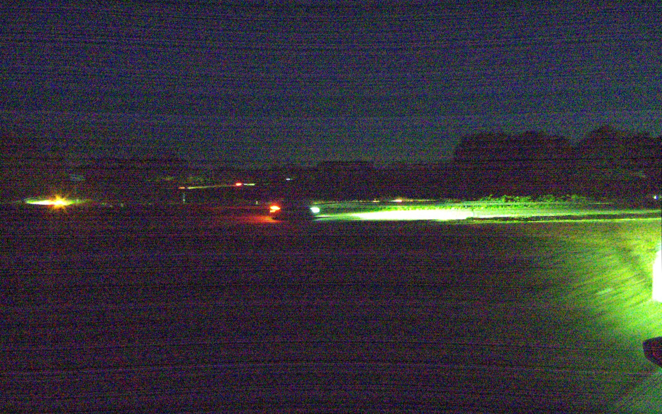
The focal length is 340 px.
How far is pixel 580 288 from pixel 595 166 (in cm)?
8092

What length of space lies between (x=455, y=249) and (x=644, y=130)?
303 feet

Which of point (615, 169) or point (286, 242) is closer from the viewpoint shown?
point (286, 242)

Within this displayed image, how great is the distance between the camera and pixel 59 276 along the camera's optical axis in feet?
28.9

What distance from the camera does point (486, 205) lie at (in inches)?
1809

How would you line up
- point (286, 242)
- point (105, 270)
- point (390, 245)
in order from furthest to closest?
point (286, 242)
point (390, 245)
point (105, 270)

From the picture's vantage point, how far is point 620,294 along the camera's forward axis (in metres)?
6.31

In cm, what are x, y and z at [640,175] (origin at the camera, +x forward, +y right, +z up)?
(7089, 6419, 686)

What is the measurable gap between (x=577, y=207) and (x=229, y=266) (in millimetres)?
50559

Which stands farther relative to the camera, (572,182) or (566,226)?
(572,182)

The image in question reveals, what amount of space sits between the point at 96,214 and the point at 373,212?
29230 mm

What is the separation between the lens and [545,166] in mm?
74814

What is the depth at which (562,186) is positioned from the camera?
243 feet

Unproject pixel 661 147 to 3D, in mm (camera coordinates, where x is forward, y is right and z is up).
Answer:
(76558, 74052, 13543)

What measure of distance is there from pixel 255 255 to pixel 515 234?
15.3 metres

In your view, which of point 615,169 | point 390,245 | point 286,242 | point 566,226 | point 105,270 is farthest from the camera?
point 615,169

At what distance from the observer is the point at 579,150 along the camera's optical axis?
71.9 metres

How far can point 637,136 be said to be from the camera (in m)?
77.2

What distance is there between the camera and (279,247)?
14421 millimetres

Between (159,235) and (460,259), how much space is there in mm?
18064

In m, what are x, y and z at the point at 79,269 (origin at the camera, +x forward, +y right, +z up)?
(9.86, -7.37, -1.66)

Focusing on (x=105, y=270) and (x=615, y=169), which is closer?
(x=105, y=270)

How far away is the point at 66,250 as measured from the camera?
1425 cm
